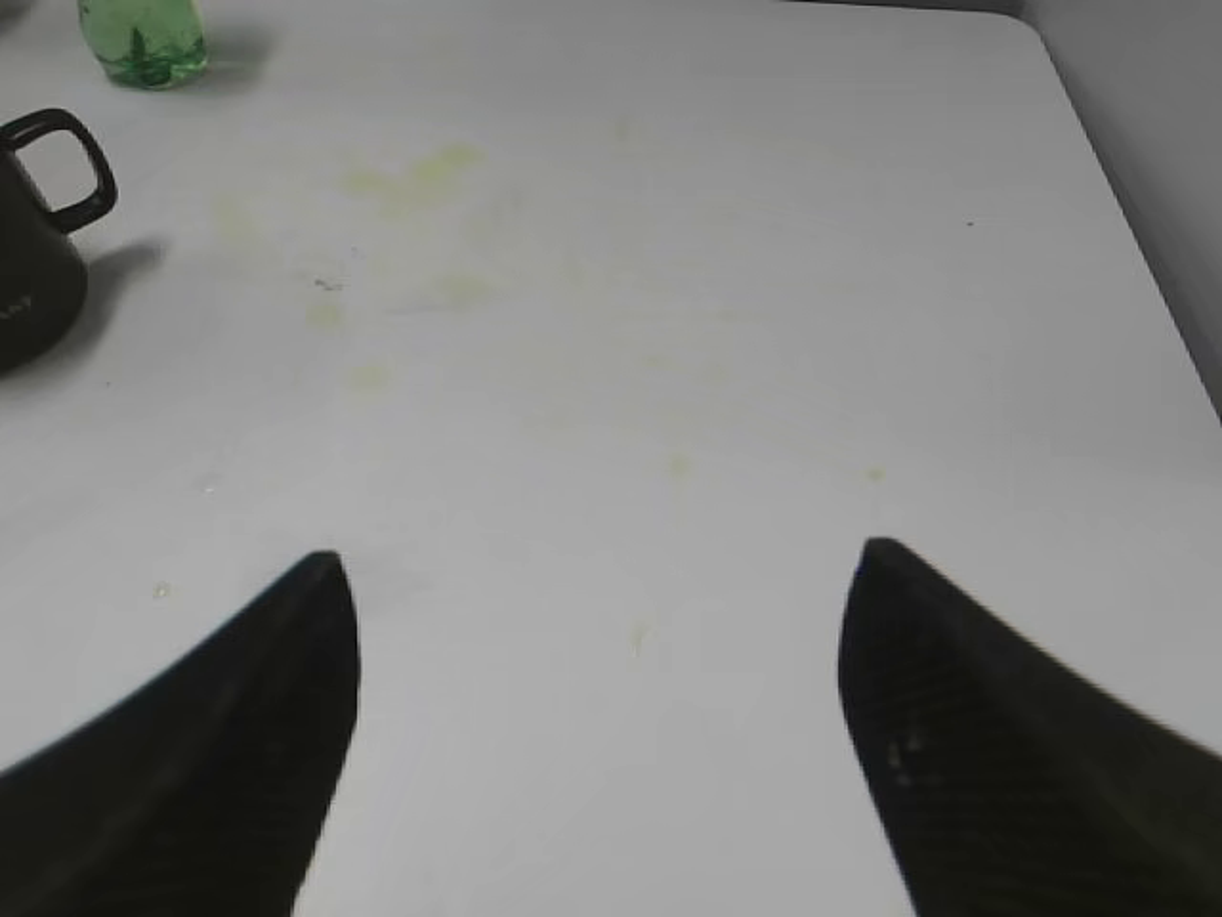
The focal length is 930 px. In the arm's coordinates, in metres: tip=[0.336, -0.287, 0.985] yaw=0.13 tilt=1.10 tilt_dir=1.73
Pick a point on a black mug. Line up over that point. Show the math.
Black mug: pixel (44, 281)
Going straight down, the gripper lands: below the picture
Gap right in the picture ≈ -0.235 m
Gap up in the picture ≈ 0.239 m
Picture right, in the arm's axes = (cos(yaw), sin(yaw)) = (cos(0.13), sin(0.13)) = (0.992, 0.130)
Picture up, in the arm's axes = (-sin(yaw), cos(yaw)) = (-0.130, 0.992)
Move = gap right × picture right + gap up × picture up = -0.235 × (0.992, 0.130) + 0.239 × (-0.130, 0.992) = (-0.264, 0.207) m
New position = tip + move = (0.336, -0.287) + (-0.264, 0.207) = (0.072, -0.080) m
Distance to move = √((-0.264)² + 0.207²) = 0.335 m
Lined up before the move (within 0.02 m)? 0.335 ≥ 0.02, so no
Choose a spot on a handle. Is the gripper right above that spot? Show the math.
Handle: pixel (44, 123)
Going straight down, the gripper lands: below the picture
Gap right in the picture ≈ -0.229 m
Gap up in the picture ≈ 0.287 m
Picture right, in the arm's axes = (cos(yaw), sin(yaw)) = (cos(0.13), sin(0.13)) = (0.992, 0.130)
Picture up, in the arm's axes = (-sin(yaw), cos(yaw)) = (-0.130, 0.992)
Move = gap right × picture right + gap up × picture up = -0.229 × (0.992, 0.130) + 0.287 × (-0.130, 0.992) = (-0.264, 0.255) m
New position = tip + move = (0.336, -0.287) + (-0.264, 0.255) = (0.072, -0.032) m
Distance to move = √((-0.264)² + 0.255²) = 0.367 m
Lined up (within 0.02 m)? 0.367 ≥ 0.02, so no
